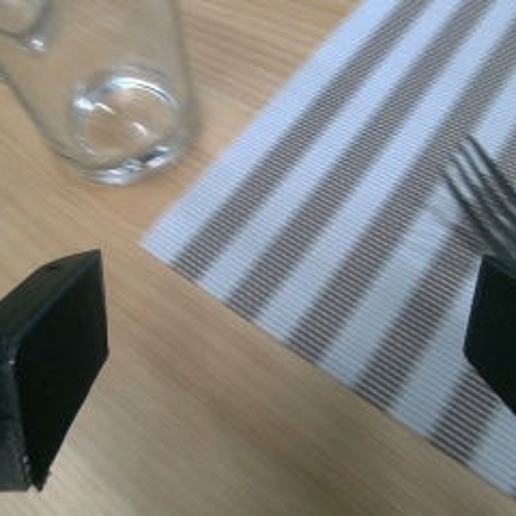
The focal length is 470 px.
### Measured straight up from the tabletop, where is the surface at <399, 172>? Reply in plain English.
Relative to the tabletop, the height of the surface at <399, 172> is 0.000 meters.

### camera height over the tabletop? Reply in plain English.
The lens's height over the tabletop is 0.135 meters.

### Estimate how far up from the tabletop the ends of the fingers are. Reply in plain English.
The fingertips are 0.032 meters off the tabletop.

